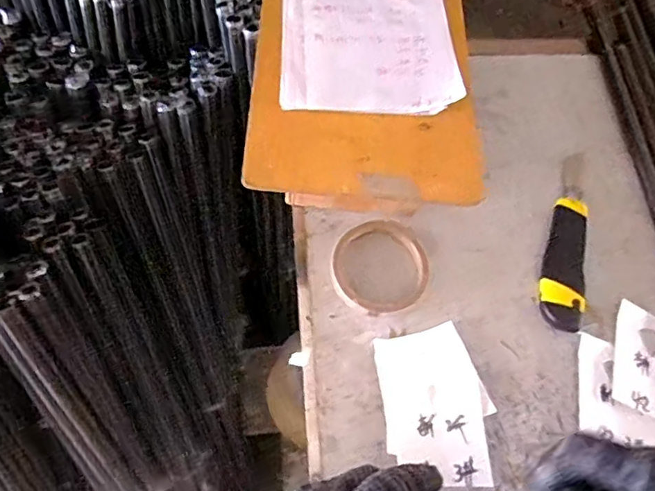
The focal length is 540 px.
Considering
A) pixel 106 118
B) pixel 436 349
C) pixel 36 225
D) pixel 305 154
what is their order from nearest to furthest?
1. pixel 305 154
2. pixel 436 349
3. pixel 36 225
4. pixel 106 118

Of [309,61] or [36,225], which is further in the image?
[36,225]

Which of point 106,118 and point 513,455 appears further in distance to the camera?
point 106,118

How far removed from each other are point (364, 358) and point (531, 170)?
0.953 feet

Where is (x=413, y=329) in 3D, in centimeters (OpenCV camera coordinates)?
(7.8, 7.6, 50.5)

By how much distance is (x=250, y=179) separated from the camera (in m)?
0.423

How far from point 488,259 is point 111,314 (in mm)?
453

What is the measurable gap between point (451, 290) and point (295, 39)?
0.276m

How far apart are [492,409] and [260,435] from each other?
59.1 cm

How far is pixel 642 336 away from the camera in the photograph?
20.85 inches

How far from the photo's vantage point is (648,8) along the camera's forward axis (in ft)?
2.278

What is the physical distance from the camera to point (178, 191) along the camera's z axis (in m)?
0.713

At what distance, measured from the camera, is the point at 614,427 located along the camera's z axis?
0.488m

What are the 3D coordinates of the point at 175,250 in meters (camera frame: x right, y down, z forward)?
(-0.215, 0.006, 0.746)

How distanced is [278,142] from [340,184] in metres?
0.062

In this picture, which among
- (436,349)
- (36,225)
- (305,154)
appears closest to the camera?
(305,154)

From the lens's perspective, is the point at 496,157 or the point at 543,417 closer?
the point at 543,417

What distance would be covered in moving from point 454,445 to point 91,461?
0.531 m

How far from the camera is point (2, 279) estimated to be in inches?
21.74

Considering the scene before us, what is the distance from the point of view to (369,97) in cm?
47.1

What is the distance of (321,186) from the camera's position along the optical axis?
439 millimetres

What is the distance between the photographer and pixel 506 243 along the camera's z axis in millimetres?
563

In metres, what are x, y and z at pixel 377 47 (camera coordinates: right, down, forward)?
(0.045, -0.182, 0.492)
